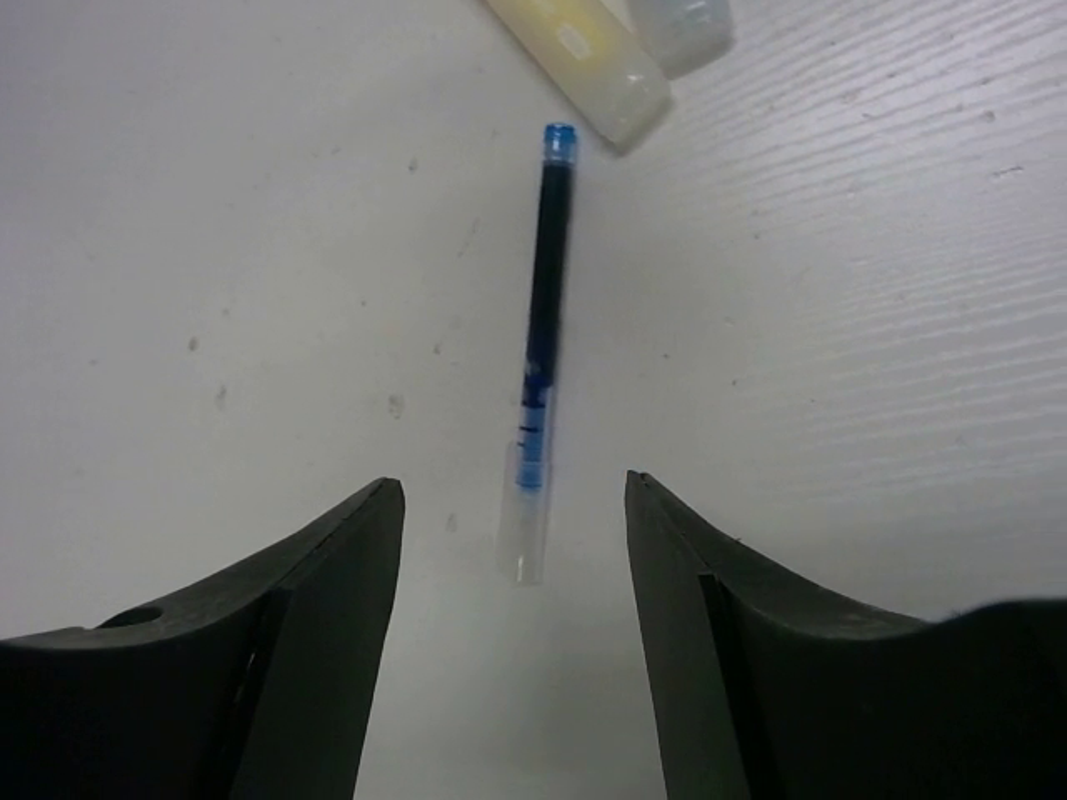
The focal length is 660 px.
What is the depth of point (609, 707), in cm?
20.8
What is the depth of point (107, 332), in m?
0.302
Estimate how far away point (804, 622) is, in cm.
6.7
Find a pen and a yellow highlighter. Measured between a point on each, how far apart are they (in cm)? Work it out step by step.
Pen: pixel (527, 490), depth ≈ 21.4 cm
Yellow highlighter: pixel (594, 59), depth ≈ 18.3 cm
Gap in the image plane ≈ 12.6 cm
Depth gap = 21.4 − 18.3 = 3.1 cm
Straight-line distance = √(gap in the image plane² + depth gap²) = √(12.6² + 3.1²) = 13.0 cm
